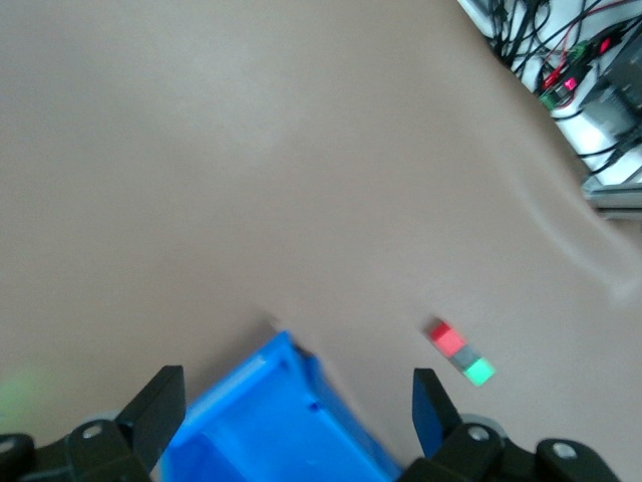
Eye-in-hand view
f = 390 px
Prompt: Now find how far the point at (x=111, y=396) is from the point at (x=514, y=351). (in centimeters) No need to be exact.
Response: 67 centimeters

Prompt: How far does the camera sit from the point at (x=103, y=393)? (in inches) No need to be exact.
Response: 25 inches

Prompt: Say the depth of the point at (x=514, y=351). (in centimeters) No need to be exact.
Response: 65 centimeters

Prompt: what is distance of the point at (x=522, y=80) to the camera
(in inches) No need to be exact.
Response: 24 inches

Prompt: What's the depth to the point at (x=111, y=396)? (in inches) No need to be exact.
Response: 25 inches

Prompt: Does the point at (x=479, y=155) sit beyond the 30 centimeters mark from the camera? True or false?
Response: true

